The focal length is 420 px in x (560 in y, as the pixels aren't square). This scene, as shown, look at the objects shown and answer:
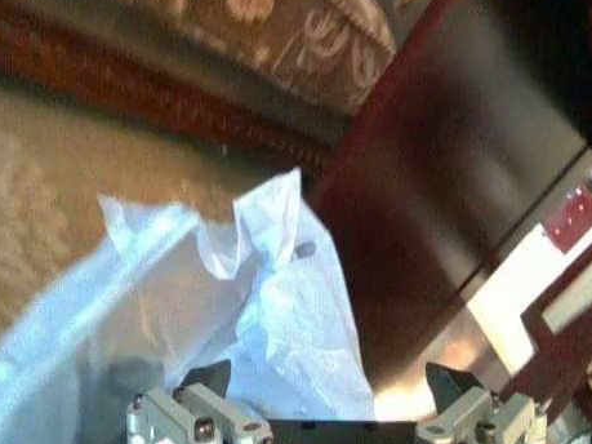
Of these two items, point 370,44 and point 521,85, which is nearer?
point 521,85

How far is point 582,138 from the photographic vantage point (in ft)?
3.750

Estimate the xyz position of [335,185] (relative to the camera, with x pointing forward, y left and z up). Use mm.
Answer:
(654, -63, 43)

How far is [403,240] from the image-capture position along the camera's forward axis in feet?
2.970

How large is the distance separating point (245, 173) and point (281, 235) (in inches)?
32.66

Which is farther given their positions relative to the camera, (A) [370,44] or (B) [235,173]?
(B) [235,173]

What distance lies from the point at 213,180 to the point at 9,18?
18.73 inches

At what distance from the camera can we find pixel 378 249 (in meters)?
0.870

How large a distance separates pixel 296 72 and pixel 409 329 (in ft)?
2.000

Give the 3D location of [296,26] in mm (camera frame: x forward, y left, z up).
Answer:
(818, -1, 283)

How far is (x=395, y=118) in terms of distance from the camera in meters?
0.627

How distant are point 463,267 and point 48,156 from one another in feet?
3.628

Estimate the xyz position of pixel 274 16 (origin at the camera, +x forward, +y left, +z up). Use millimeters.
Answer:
(775, 39, 281)

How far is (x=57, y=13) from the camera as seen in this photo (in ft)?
2.170

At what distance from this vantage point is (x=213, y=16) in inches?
27.64

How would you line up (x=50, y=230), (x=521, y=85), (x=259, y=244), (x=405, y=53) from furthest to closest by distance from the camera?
1. (x=521, y=85)
2. (x=50, y=230)
3. (x=405, y=53)
4. (x=259, y=244)

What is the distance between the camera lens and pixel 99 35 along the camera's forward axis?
714 millimetres

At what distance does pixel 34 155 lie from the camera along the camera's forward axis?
708 mm

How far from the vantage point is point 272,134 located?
1065mm

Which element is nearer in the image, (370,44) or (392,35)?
(370,44)

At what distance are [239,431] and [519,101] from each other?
84.2 cm

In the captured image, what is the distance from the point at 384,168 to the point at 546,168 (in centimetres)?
69.8

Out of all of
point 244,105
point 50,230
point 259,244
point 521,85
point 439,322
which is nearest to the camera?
point 259,244
